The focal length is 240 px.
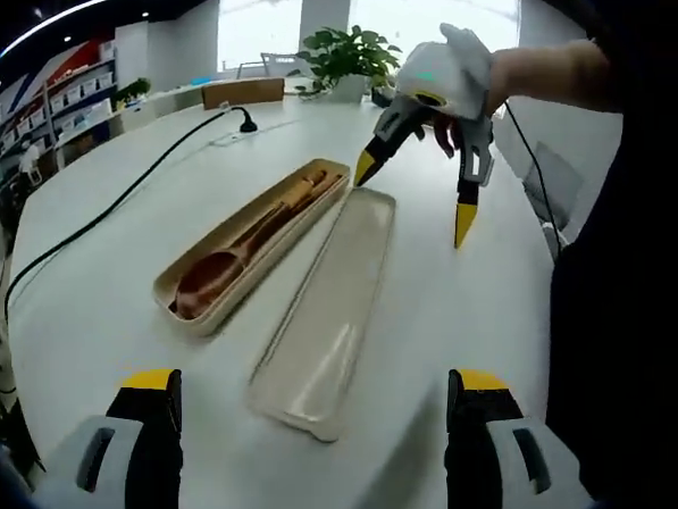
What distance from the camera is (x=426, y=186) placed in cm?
31.9

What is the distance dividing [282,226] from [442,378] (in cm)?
17.1

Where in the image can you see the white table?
(93, 270)

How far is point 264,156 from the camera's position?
328 mm

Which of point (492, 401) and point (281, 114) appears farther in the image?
point (281, 114)

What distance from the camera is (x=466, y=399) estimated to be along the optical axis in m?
0.073

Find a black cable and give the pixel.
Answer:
(116,205)

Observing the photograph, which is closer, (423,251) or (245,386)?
(245,386)

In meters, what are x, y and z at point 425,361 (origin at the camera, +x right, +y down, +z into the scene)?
(0.056, 0.068, 0.136)

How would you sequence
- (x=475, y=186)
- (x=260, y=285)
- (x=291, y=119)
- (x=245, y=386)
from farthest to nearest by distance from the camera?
1. (x=291, y=119)
2. (x=475, y=186)
3. (x=260, y=285)
4. (x=245, y=386)

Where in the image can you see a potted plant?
[351,55]

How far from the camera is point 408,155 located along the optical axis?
1.363ft

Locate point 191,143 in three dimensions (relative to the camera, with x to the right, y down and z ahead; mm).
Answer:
(-286, -223, 372)

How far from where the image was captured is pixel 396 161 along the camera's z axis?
37.5 centimetres

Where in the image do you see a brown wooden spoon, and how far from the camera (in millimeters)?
[204, 300], 134 millimeters

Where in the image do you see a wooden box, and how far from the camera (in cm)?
(240, 93), 63.7 cm

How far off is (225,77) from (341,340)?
406.0 centimetres

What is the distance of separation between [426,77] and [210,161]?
314 millimetres

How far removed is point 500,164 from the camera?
1.889ft

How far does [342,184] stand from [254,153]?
0.561 ft

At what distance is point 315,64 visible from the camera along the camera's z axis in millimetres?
656

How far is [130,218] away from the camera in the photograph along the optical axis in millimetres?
198

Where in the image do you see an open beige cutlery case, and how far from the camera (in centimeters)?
(267,226), 19.5 centimeters
